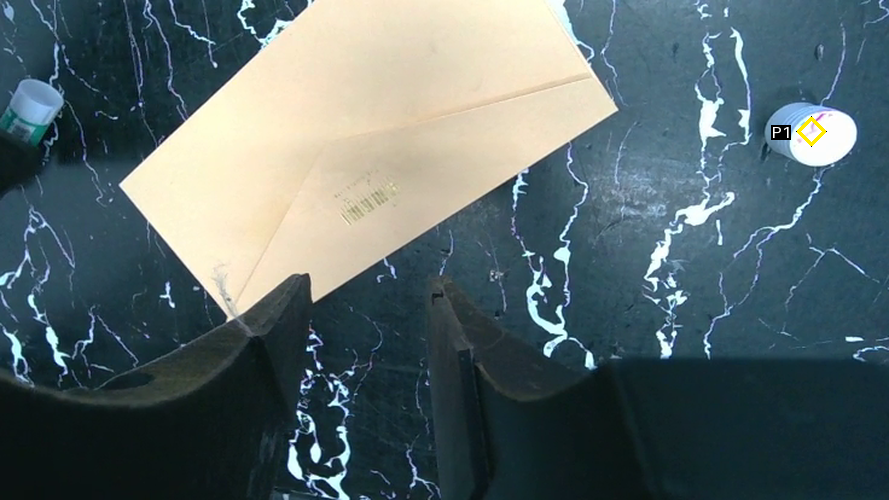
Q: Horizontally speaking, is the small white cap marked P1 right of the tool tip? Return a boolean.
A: true
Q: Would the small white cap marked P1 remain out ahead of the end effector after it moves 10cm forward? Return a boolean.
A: false
